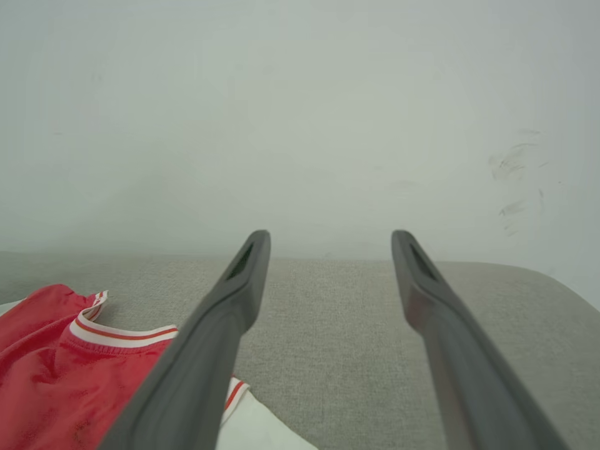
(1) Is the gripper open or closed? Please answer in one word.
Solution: Open
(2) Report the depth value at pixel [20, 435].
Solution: Around 20.3 cm.
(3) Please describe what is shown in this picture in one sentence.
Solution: A red and white garment with striped trim lies on a grey surface in front of a pale wall, with two grey gripper fingers in the foreground.
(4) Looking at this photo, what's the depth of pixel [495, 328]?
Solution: Around 29.0 cm.
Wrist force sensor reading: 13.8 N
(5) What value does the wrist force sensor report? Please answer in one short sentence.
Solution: The wrist force sensor reports 13.8 N.
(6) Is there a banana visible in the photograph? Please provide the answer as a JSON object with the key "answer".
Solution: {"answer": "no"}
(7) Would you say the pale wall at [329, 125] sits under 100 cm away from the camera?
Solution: Yes.
